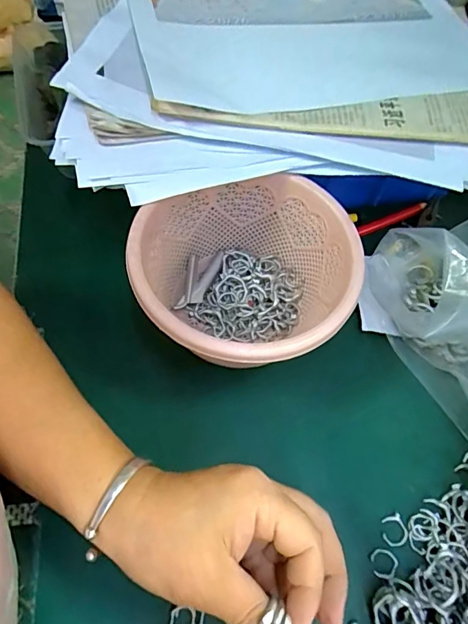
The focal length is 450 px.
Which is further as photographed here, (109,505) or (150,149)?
(150,149)

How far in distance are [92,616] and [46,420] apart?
0.126m

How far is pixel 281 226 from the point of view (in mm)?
352

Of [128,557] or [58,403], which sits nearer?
[128,557]

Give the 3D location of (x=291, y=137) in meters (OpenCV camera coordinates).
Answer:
(0.040, -0.123, 0.314)

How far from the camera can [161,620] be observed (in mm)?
260

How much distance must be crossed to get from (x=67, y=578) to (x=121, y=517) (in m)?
0.100

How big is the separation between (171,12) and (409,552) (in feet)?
1.443

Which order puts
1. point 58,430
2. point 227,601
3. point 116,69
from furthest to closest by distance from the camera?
point 116,69 > point 58,430 > point 227,601

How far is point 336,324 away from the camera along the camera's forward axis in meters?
0.266

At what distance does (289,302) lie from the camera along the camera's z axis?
1.169ft

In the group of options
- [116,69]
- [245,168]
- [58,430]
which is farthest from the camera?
[116,69]

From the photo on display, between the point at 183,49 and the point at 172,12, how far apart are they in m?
0.040

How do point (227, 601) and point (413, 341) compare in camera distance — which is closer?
point (227, 601)

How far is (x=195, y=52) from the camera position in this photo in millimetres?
359

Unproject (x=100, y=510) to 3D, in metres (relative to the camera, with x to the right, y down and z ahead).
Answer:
(-0.063, 0.094, 0.211)

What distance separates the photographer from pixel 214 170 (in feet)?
0.997

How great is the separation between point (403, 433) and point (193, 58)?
0.333 meters

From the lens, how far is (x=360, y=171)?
31.0cm

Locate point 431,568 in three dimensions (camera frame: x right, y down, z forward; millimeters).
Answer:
(123, 159, 278)

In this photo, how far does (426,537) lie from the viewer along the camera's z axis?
0.291m

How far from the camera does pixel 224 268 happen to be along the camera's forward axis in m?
0.363

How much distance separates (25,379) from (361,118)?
27.9cm
